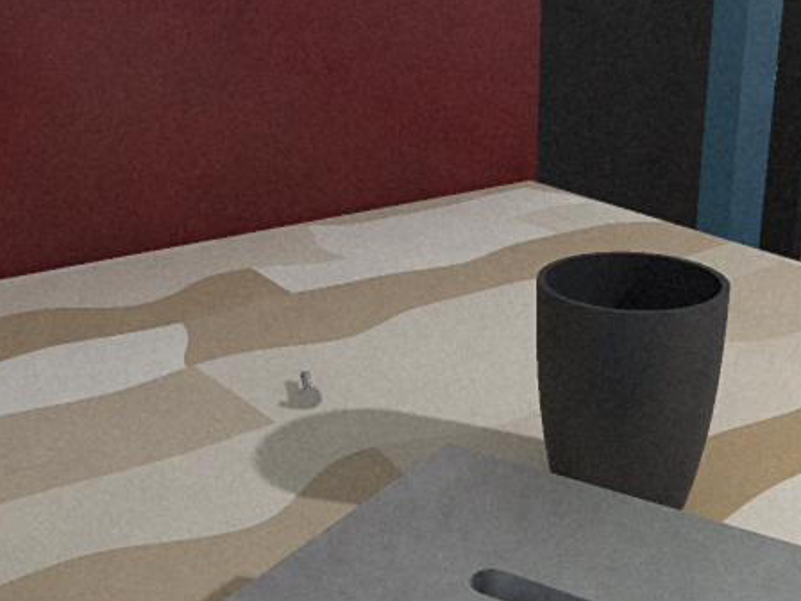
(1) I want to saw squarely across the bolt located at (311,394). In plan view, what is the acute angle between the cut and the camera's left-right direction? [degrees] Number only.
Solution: 9
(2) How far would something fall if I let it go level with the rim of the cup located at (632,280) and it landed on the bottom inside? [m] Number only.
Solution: 0.077
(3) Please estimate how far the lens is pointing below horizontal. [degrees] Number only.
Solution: 20
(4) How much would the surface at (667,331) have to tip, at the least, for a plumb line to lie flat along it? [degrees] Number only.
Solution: 0
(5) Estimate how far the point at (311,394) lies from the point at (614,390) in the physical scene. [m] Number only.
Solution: 0.154
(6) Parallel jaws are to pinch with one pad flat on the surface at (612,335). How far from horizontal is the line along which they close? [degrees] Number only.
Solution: 0
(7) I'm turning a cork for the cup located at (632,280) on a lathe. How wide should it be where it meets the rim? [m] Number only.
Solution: 0.058
